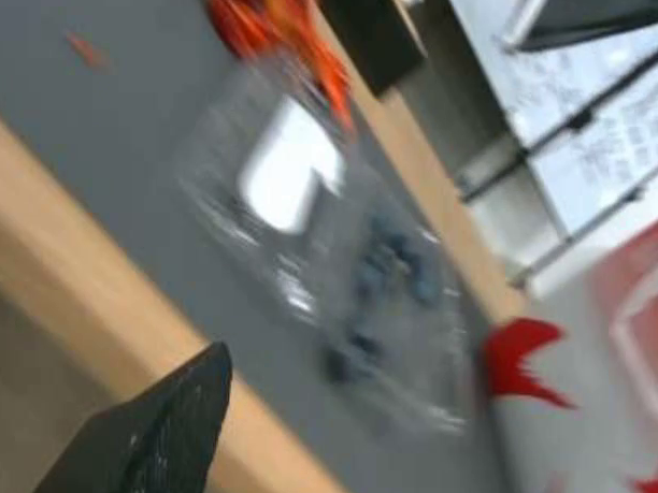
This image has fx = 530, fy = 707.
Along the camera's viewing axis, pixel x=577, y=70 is 97.9in out.
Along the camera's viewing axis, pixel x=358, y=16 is 26.0in out.
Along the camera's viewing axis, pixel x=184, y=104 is 12.8in out.
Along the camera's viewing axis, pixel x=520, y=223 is 123.9in out.
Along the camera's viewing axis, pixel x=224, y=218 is 12.2in out.
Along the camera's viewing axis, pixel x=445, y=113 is 112.1in out.
